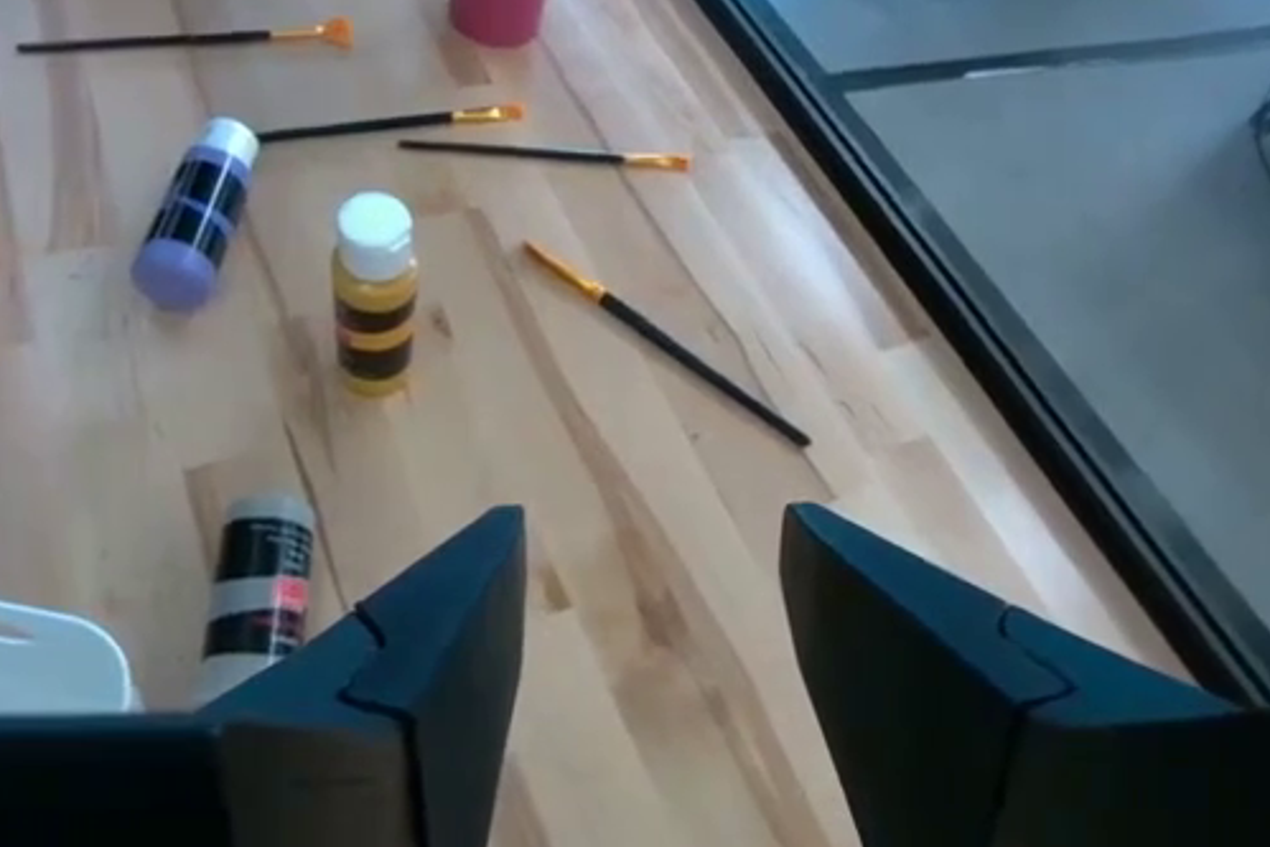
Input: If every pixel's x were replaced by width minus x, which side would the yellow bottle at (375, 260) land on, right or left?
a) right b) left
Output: a)
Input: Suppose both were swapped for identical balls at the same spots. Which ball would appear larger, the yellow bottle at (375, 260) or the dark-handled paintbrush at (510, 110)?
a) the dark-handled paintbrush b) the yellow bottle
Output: b)
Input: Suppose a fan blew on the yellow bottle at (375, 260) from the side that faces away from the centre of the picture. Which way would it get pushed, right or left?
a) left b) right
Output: b)
